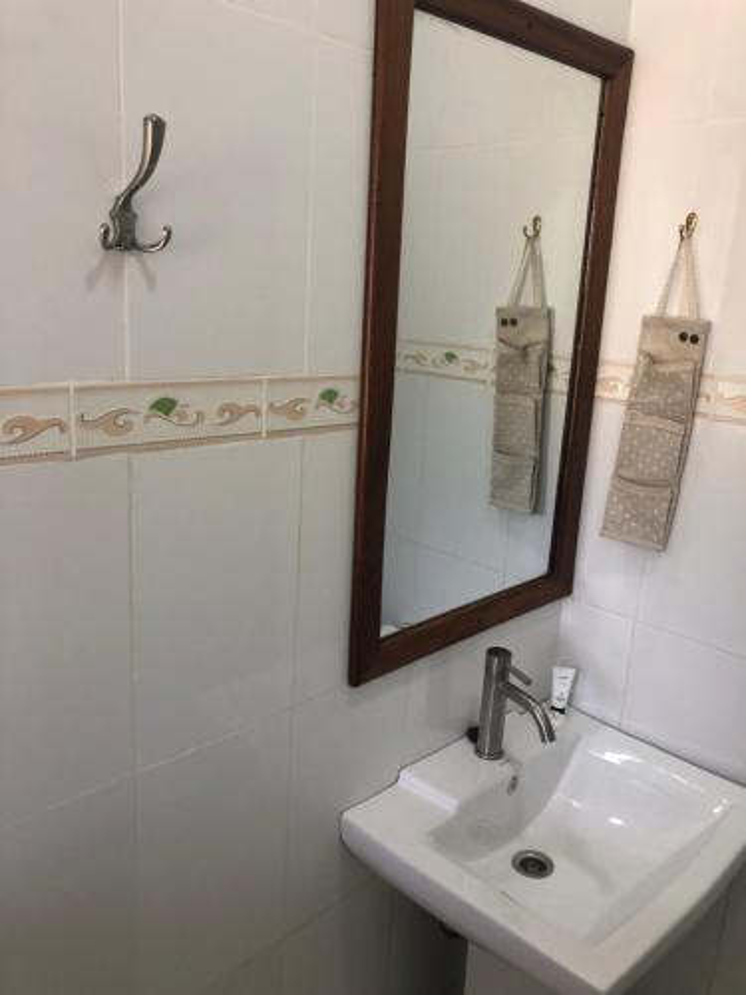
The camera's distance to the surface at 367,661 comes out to 6 ft.
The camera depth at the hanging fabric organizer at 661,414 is 6 ft.
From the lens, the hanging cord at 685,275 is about 6 ft away.
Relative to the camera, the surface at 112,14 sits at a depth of 5 ft.
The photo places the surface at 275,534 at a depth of 5 ft.
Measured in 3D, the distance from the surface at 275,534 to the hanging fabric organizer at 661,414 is 2 ft.
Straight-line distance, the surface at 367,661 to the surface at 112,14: 3 ft.
